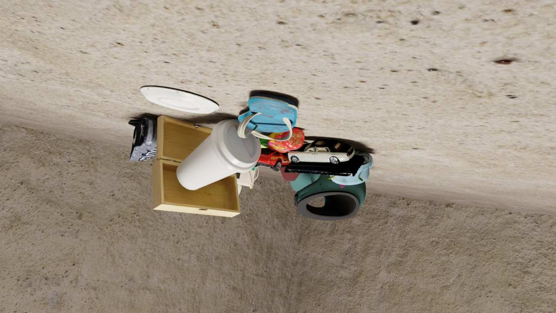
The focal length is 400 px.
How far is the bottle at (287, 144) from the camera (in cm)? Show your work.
Opposite edges: (268, 145), (304, 136)
Actual span across the view ~ 9.0 cm
Apparent span = sqrt((304 - 268)**2 + (145 - 136)**2) = 37 px
Distance = focal length * actual span / apparent span = 400 * 9.0 / 37 = 97.3 cm
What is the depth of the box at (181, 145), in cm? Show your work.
Opposite edges: (189, 122), (189, 213)
Actual span across the view ~ 25.0 cm
Apparent span = 213 - 122 = 91 px
Distance = focal length * actual span / apparent span = 400 * 25.0 / 91 = 109.9 cm
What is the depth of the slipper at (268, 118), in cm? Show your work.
Opposite edges: (238, 117), (297, 117)
Actual span across the view ~ 11.4 cm
Apparent span = 297 - 238 = 59 px
Distance = focal length * actual span / apparent span = 400 * 11.4 / 59 = 77.3 cm
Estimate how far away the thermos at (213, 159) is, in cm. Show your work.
Opposite edges: (239, 123), (182, 186)
Actual span across the view ~ 20.7 cm
Apparent span = sqrt((239 - 182)**2 + (186 - 123)**2) = 85 px
Distance = focal length * actual span / apparent span = 400 * 20.7 / 85 = 97.4 cm
